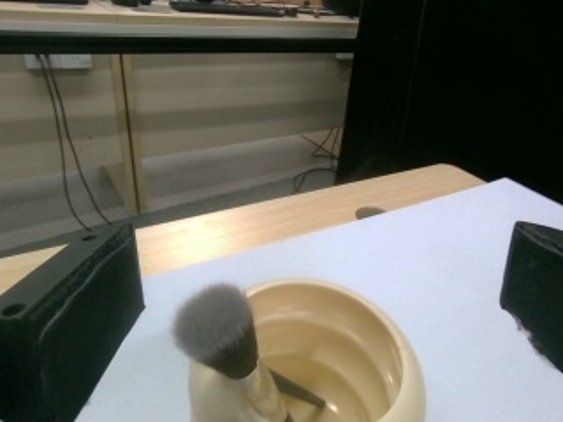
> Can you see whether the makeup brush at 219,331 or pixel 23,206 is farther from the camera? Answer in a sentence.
Between the makeup brush at 219,331 and pixel 23,206, the greater distance from the camera belongs to pixel 23,206.
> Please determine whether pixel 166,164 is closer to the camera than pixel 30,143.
nope
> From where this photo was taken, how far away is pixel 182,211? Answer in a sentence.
Pixel 182,211 has a depth from the camera of 1.59 metres.
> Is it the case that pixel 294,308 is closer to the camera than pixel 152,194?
yep
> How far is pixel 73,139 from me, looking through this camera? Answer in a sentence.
The distance between the lens and pixel 73,139 is 1.23 metres.
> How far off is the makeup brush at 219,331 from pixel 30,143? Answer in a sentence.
From pixel 30,143 to the makeup brush at 219,331 it is 1.31 metres.
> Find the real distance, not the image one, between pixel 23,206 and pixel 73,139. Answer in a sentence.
A straight line from pixel 23,206 to pixel 73,139 would be 0.33 metres long.
